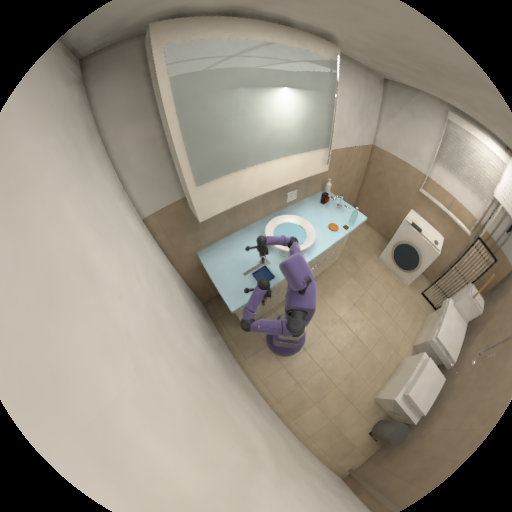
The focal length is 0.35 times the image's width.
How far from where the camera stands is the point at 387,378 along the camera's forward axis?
1.36m

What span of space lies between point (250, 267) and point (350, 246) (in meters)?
1.99

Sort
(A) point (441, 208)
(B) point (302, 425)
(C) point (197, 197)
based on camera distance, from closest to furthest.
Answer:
(C) point (197, 197) → (B) point (302, 425) → (A) point (441, 208)

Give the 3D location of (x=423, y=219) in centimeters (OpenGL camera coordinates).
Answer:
(249.2, 54.3, -175.3)

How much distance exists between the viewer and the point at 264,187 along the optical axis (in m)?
1.20

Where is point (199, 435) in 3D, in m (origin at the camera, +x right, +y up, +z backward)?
(-0.126, -0.399, -0.233)

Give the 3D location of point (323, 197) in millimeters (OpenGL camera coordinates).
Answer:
(748, 648, -1792)

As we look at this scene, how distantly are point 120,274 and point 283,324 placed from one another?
0.70m

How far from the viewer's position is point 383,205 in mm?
2385

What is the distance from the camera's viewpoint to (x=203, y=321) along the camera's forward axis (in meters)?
1.41

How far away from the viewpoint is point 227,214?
146.0cm

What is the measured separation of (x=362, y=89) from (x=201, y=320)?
2967 mm

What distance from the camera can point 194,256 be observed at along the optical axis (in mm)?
1556

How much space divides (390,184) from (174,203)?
296.3cm

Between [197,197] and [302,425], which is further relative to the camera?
[302,425]

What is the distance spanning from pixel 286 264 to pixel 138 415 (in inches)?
27.54

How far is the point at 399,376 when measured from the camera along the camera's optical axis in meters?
1.21

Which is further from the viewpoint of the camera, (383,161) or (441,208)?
(383,161)

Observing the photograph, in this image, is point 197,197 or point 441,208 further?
point 441,208

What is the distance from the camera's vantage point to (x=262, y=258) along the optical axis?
1146mm

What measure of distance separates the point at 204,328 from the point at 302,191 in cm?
166.8

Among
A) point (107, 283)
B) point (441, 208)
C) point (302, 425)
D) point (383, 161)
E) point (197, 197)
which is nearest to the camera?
point (107, 283)

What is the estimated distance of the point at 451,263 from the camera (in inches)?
59.76
